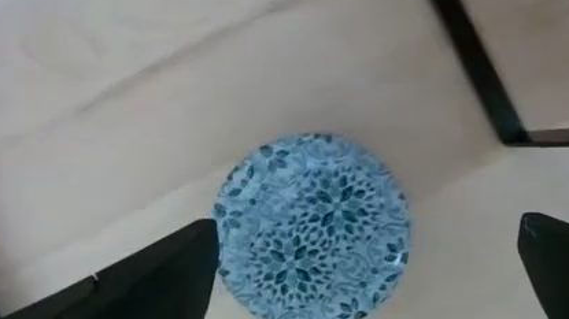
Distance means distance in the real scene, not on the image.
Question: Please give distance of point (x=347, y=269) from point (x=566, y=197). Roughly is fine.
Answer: About 0.09 meters

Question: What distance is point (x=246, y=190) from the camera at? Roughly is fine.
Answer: About 0.14 meters

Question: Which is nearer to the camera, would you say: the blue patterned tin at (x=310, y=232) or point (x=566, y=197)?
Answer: The blue patterned tin at (x=310, y=232)

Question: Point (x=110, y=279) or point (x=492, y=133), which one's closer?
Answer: Point (x=110, y=279)

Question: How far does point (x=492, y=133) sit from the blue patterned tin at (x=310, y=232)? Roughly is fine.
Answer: About 0.08 meters

